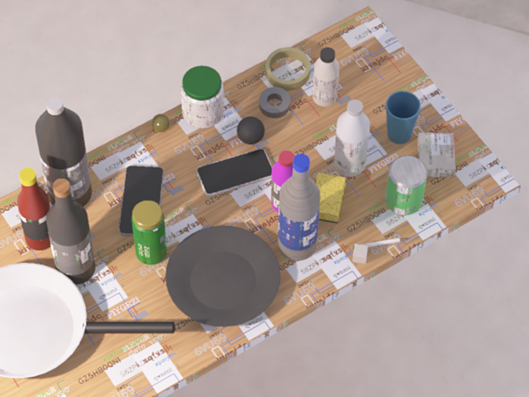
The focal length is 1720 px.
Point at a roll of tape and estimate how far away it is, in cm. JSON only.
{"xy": [277, 95], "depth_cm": 350.7}
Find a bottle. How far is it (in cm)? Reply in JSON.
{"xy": [33, 211], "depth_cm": 320.7}
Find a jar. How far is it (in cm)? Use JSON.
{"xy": [202, 97], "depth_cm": 338.6}
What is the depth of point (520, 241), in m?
4.203
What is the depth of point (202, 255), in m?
3.320
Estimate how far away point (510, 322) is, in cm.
408.8
